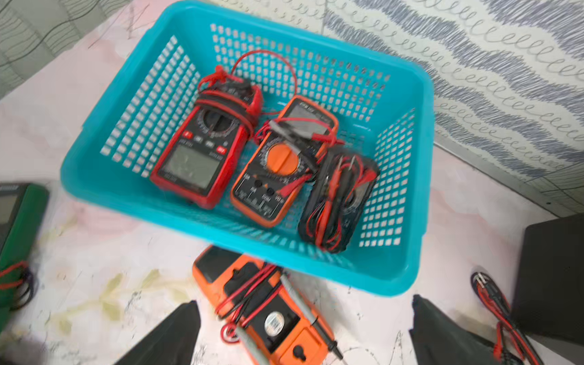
### the depth at the point at (x=245, y=127)? No need to be exact.
Approx. 31 centimetres

### Find the real distance, not the image one, between the point at (x=168, y=336) and the point at (x=245, y=127). No need to be exact.
Approx. 26 centimetres

### Tell me which of the point at (x=404, y=221) and the point at (x=340, y=351) sits nearer to the lens.
The point at (x=404, y=221)

### What is the distance between the camera and the point at (x=251, y=306)? No need to be exact.
Approx. 24 centimetres

### what is distance of the point at (x=323, y=46) to the camera
No need to be exact.
Approx. 29 centimetres

### Please tell me the depth of the point at (x=73, y=134) as seen from the camera. No need to be exact.
Approx. 35 centimetres

### What's the range from the camera to the point at (x=168, y=336)? No need to be exact.
Approx. 8 centimetres

### Please determine how far apart the point at (x=73, y=134) and the point at (x=404, y=221) are. No need to be exact.
Approx. 47 centimetres

